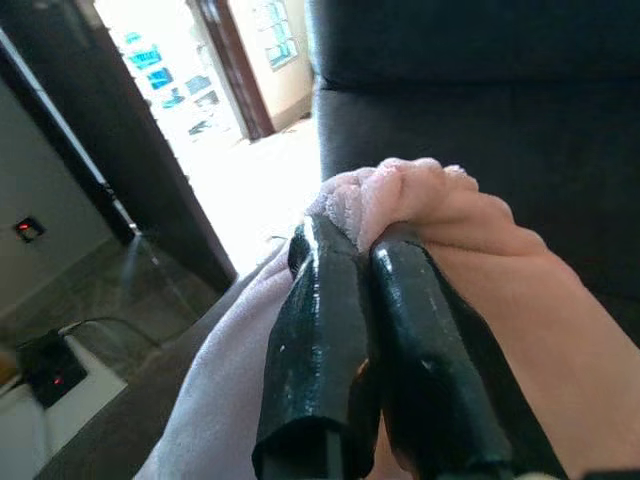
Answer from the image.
- the surface at (x=590, y=218) camera depth: 37.2 cm.
- camera proximity the surface at (x=532, y=358) vs the surface at (x=343, y=138): The surface at (x=532, y=358).
- nearest pick (the surface at (x=591, y=343), the surface at (x=625, y=206)): The surface at (x=591, y=343).
- farther from lens, the surface at (x=631, y=145) or the surface at (x=344, y=300): The surface at (x=631, y=145).
